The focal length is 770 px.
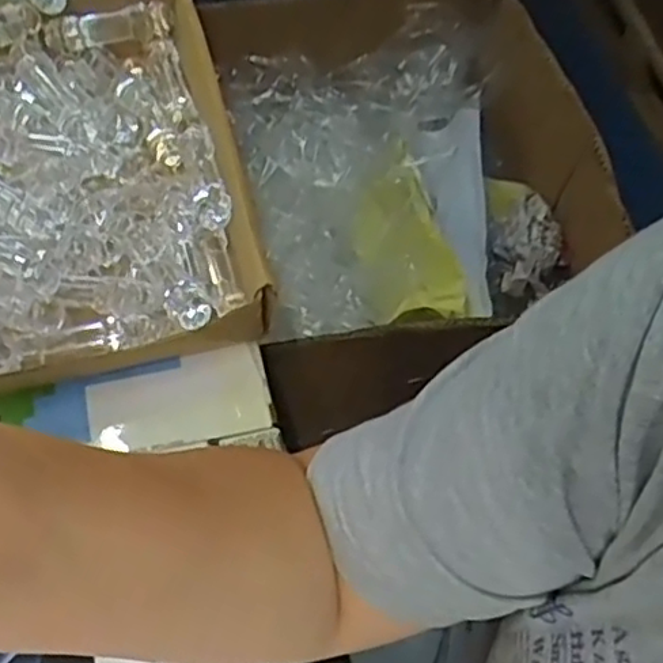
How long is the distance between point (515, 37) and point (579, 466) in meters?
0.592

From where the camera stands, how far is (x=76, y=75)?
1.751 ft

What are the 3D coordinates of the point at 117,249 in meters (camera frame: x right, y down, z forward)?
(-0.128, -0.049, 0.460)

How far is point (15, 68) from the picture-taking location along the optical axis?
0.531 meters

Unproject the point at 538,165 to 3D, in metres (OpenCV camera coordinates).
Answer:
(0.207, -0.167, 0.791)

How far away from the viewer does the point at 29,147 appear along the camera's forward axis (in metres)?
0.493

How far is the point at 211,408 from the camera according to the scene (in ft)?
1.482

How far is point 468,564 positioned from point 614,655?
0.192 feet

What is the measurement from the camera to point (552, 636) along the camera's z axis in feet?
1.010

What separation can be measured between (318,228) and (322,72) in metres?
0.178

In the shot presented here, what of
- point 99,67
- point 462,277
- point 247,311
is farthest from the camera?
point 462,277

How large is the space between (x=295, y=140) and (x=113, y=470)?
0.566 meters

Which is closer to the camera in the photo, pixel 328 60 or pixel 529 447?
pixel 529 447

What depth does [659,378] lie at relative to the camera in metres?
0.229

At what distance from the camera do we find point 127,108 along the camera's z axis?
52.2 centimetres

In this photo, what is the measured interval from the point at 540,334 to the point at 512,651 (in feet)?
0.482

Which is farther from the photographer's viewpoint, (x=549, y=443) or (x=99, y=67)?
(x=99, y=67)

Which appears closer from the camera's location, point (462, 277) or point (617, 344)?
point (617, 344)

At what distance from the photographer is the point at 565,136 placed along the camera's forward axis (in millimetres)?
738

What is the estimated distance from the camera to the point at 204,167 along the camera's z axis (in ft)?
1.680

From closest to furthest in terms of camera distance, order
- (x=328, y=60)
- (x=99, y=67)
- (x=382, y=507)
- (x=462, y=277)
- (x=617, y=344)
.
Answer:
(x=617, y=344) < (x=382, y=507) < (x=99, y=67) < (x=462, y=277) < (x=328, y=60)

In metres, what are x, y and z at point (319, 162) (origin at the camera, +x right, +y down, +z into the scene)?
(-0.012, -0.174, 0.803)

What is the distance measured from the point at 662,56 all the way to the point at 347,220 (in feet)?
3.368
